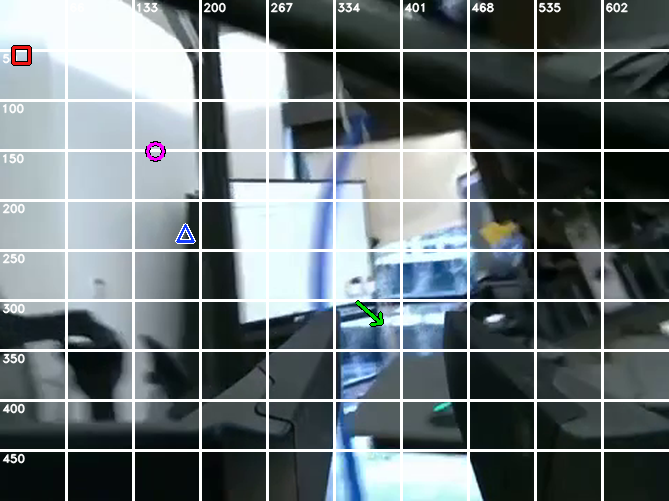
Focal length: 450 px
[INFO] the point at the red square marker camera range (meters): 2.63
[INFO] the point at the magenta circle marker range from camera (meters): 3.26
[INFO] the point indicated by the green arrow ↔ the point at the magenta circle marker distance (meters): 2.07
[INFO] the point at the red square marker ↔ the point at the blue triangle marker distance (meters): 1.44
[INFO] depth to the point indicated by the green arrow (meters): 3.41
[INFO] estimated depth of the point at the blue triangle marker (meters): 3.42
